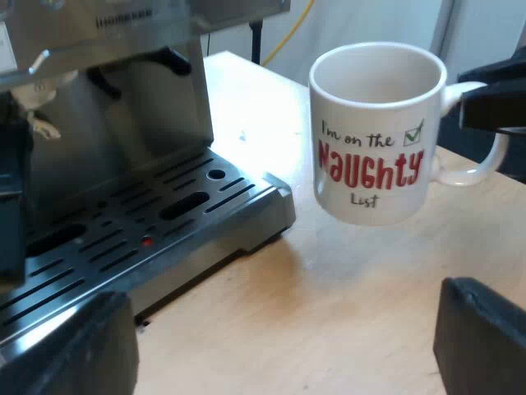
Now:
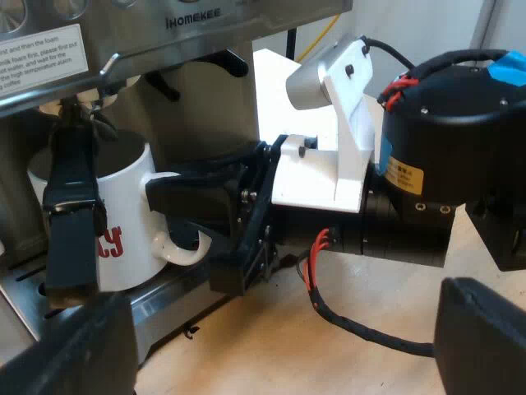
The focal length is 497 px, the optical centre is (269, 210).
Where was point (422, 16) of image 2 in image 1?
[383, 18]
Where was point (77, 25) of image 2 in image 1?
[3, 25]
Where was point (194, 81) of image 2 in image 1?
[141, 80]
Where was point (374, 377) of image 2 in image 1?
[320, 363]
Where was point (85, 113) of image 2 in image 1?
[22, 110]
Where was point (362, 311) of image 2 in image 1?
[312, 301]
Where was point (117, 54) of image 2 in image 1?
[46, 51]
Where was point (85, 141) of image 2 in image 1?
[18, 138]
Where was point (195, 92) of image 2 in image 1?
[143, 91]
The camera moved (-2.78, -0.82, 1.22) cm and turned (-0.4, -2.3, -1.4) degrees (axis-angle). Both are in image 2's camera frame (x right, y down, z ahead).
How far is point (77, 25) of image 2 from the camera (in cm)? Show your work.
In image 1: (3, 25)
Lens distortion: small
With the camera's turn undone = (3, 25) rotated by (0.4, 2.3, 1.4) degrees = (32, 19)
Disparity in x = 32 − 77 = -45 px
Pixels from centre = 32 − 269 = -237 px
Depth = (focal length × move right − pixels from centre × move ahead) ÷ disparity = (497 × (-2.78) − (-237) × 1.22) ÷ (-45) = (-1381.66 − (-289.14)) ÷ (-45) = -1092.52 ÷ (-45) = 24.3 cm
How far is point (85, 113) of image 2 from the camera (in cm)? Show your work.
In image 1: (22, 110)
Lens distortion: small
With the camera's turn undone = (22, 110) rotated by (0.4, 2.3, 1.4) degrees = (49, 103)
Disparity in x = 49 − 85 = -36 px
Pixels from centre = 49 − 269 = -220 px
Depth = (focal length × move right − pixels from centre × move ahead) ÷ disparity = (497 × (-2.78) − (-220) × 1.22) ÷ (-36) = (-1381.66 − (-268.4)) ÷ (-36) = -1113.26 ÷ (-36) = 30.9 cm
